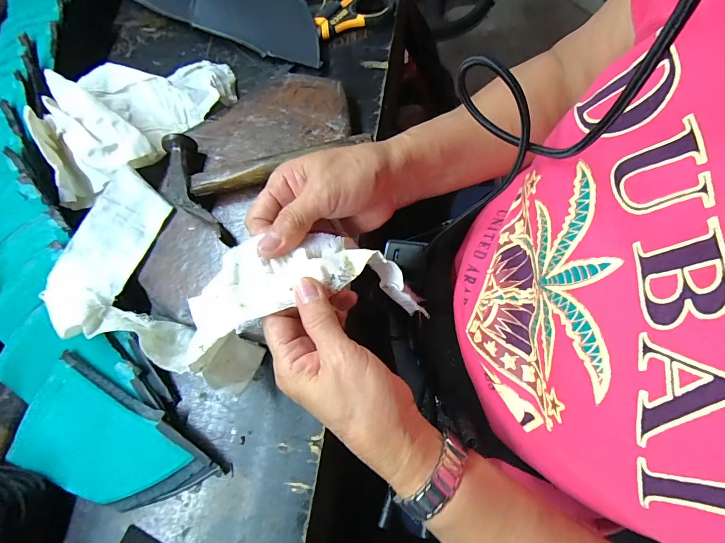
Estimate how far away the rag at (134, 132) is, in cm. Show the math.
Edge pixels: (56, 186), (230, 67)
Actual span ≈ 20.2 cm
Span in pixels = √((230 - 56)² + (186 - 67)²) = 211 px
Focal length ≈ 370 px
Distance = focal length · actual span / span in pixels = 370 · 20.2 / 211 = 35.4 cm
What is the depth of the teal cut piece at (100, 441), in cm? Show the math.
Edge pixels: (58, 364), (219, 472)
Actual span ≈ 15.1 cm
Span in pixels = √((219 - 58)² + (472 - 364)²) = 194 px
Distance = focal length · actual span / span in pixels = 370 · 15.1 / 194 = 28.8 cm
